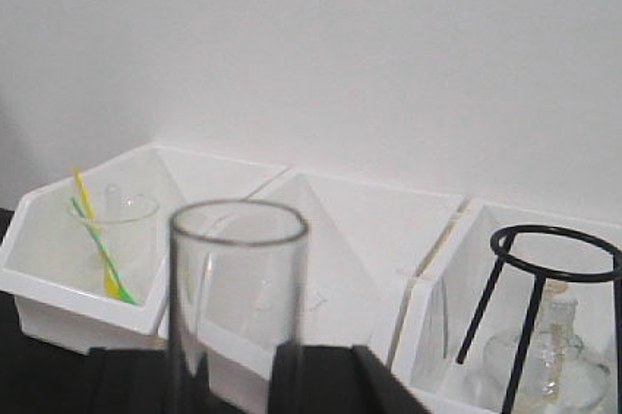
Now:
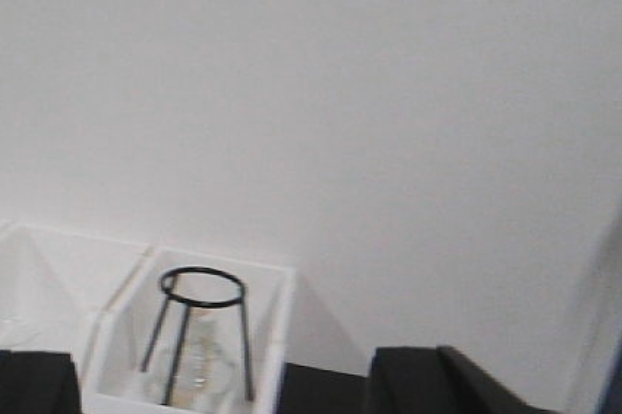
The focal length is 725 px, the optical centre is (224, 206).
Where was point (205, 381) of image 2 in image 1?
[556, 386]
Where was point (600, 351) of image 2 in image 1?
out of view
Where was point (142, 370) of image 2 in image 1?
[458, 361]
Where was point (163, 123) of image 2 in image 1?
[493, 33]
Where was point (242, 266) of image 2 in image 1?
[601, 229]
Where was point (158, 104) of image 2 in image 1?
[488, 7]
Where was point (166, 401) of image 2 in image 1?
[506, 409]
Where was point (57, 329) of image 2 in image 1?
[347, 298]
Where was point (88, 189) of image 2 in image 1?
[385, 125]
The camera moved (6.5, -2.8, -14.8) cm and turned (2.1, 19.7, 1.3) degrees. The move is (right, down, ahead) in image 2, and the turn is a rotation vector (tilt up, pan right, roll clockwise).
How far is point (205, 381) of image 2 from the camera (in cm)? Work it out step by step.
Same point in image 1: (556, 386)
Lens distortion: small
With the camera's turn undone = (556, 386) rotated by (-2.1, -19.7, -1.3) degrees = (292, 393)
Parallax in x = 292 - 205 = 87 px
Pixels from centre = 292 - 224 = 68 px
Depth = (focal length × move right - pixels from centre × move ahead) / parallax = (725 × 6.5 - 68 × (-14.8)) / 87 = (4712.5 - (-1006.4)) / 87 = 5718.9 / 87 = 65.7 cm
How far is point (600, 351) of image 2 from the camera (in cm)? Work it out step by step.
Same point in image 1: out of view, so can't triangulate
Depth by eye ≈ 73.8 cm
